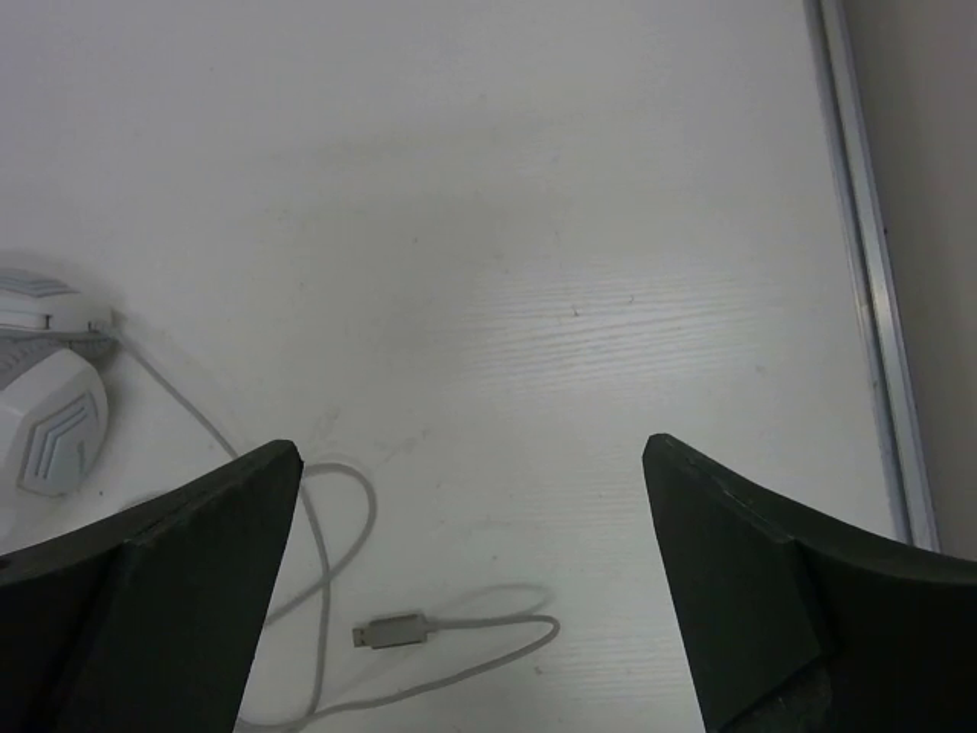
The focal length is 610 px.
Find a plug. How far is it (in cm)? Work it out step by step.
Position in the image: (394, 629)
Opposite edges: (352, 637), (428, 626)
Size in the image = sqrt((428 - 352)^2 + (637 - 626)^2) = 77 px
Actual size: about 5.1 cm
Distance from the camera = focal length * actual size / size in the image = 610 * 5.1 / 77 = 40.4 cm
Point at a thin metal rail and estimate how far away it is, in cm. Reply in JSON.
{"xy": [863, 275], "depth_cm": 39.2}
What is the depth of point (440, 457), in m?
0.399
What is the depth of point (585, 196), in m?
0.413
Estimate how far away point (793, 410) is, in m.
0.378
